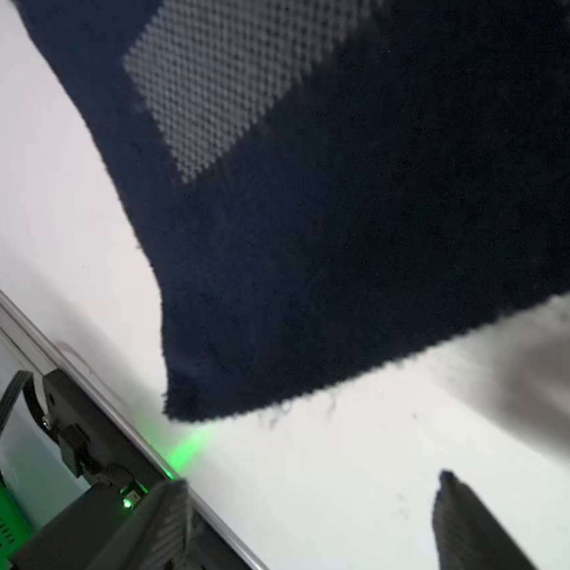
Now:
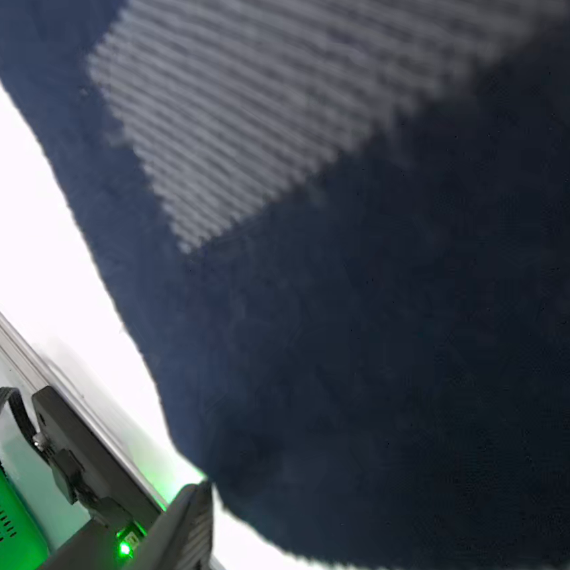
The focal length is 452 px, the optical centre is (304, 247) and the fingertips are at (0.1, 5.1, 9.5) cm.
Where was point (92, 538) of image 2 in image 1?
[99, 496]
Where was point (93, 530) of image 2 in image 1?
[98, 490]
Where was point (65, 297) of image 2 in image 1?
[92, 267]
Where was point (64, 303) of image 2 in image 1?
[91, 274]
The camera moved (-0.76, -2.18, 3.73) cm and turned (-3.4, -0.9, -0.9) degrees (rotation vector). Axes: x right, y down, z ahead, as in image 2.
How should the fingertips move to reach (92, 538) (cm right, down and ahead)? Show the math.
Match in image 1: (99, 496)
Lens distortion: small
With the camera's turn undone = (99, 496) rotated by (3.4, 0.9, 0.9) degrees = (110, 458)
Parallax in y = 458 - 538 = -80 px
Pixels from centre = 458 - 247 = 211 px
Depth = (focal length · move down - pixels from centre · move ahead) / parallax = (452 · (-2.18) - 211 · 3.73) / (-80) = (-985.36 - 787.03) / (-80) = -1772.39 / (-80) = 22.2 cm
Right of the camera ≈ -10.4 cm
Down from the camera ≈ 13.4 cm
From the fingertips = (right, down, depth) - fingertips = (-10.4, 13.4, 22.2) - (0.1, 5.1, 9.5) = (-10.5, 8.3, 12.7) cm
Would closing now pinch that exact spot? no
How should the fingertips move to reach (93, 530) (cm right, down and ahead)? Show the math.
Match in image 1: (98, 490)
Lens distortion: small
With the camera's turn undone = (98, 490) rotated by (3.4, 0.9, 0.9) degrees = (109, 452)
Parallax in y = 452 - 530 = -78 px
Pixels from centre = 452 - 247 = 205 px
Depth = (focal length · move down - pixels from centre · move ahead) / parallax = (452 · (-2.18) - 205 · 3.73) / (-78) = (-985.36 - 764.65) / (-78) = -1750.01 / (-78) = 22.4 cm
Right of the camera ≈ -10.5 cm
Down from the camera ≈ 13.1 cm
From the fingertips = (right, down, depth) - fingertips = (-10.5, 13.1, 22.4) - (0.1, 5.1, 9.5) = (-10.6, 8.0, 12.9) cm
Would closing now pinch that exact spot? no
